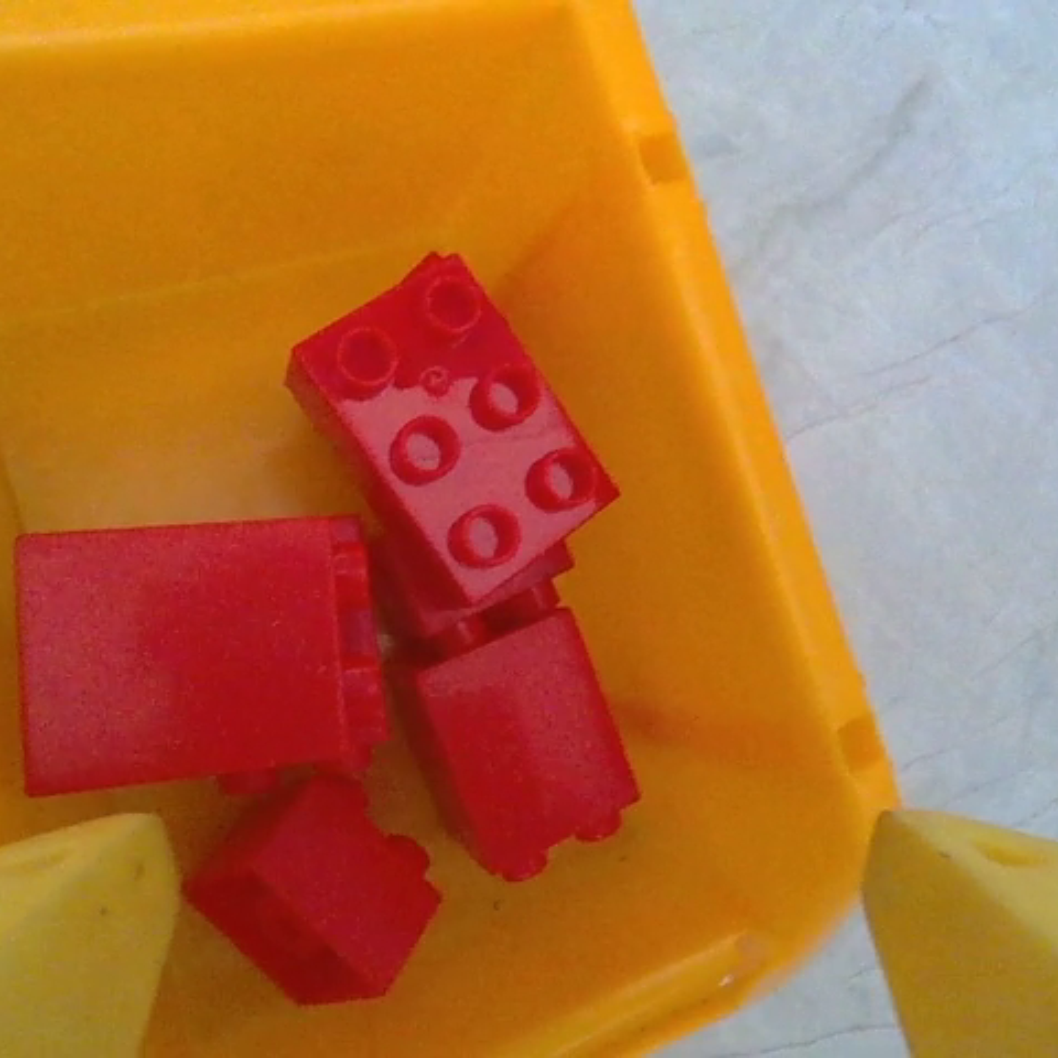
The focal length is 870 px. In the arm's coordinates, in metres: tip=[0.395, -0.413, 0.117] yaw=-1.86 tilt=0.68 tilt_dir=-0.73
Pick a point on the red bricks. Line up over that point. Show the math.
Red bricks: pixel (457, 441)
Spot straight below the gripper: (375, 770)
Gap right in the picture ≈ 0.002 m
Gap up in the picture ≈ 0.054 m
Picture right, in the arm's axes = (cos(yaw), sin(yaw)) = (cos(-1.86), sin(-1.86)) = (-0.285, -0.958)
Picture up, in the arm's axes = (-sin(yaw), cos(yaw)) = (0.958, -0.285)
Move = gap right * picture right + gap up * picture up = 0.002 * (-0.285, -0.958) + 0.054 * (0.958, -0.285) = (0.051, -0.017) m
New position = tip + move = (0.395, -0.413) + (0.051, -0.017) = (0.446, -0.430) m
Length of the move = sqrt(0.051^2 + (-0.017)^2) = 0.054 m
Lined up before the move (within 0.02 m)? 0.054 >= 0.02, so no
